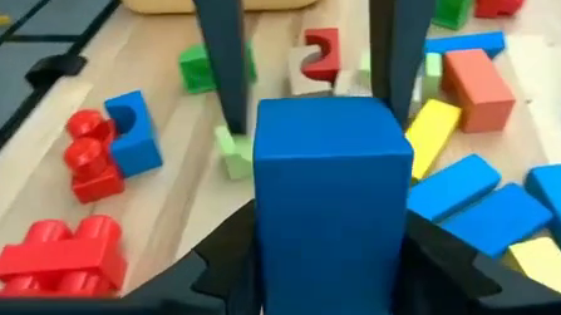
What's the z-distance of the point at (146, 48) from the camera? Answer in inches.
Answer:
roughly 16.5 in
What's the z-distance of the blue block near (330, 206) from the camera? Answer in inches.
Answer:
roughly 3.1 in
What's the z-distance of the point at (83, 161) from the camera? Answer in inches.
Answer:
roughly 10.7 in
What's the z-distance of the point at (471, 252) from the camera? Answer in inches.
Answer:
roughly 2.9 in
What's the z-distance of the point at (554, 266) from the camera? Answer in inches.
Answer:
roughly 8.3 in
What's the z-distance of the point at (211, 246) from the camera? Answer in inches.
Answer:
roughly 3.0 in
